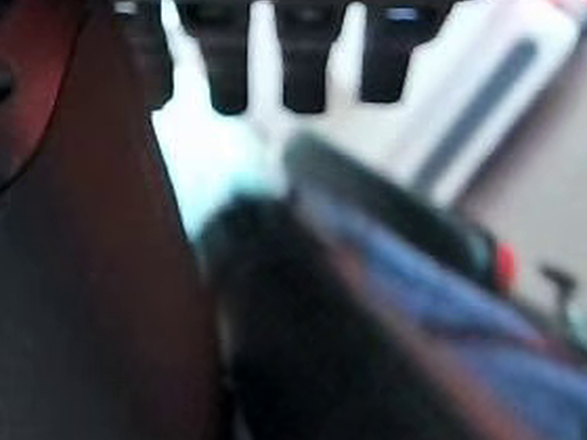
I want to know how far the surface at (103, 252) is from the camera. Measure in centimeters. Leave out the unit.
6.6

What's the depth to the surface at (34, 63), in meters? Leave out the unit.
0.056

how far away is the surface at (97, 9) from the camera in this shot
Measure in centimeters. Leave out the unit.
6.3

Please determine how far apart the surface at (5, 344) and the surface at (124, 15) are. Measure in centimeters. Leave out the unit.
6.5

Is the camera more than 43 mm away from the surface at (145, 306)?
Yes.

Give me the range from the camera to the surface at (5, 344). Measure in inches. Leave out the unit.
2.5

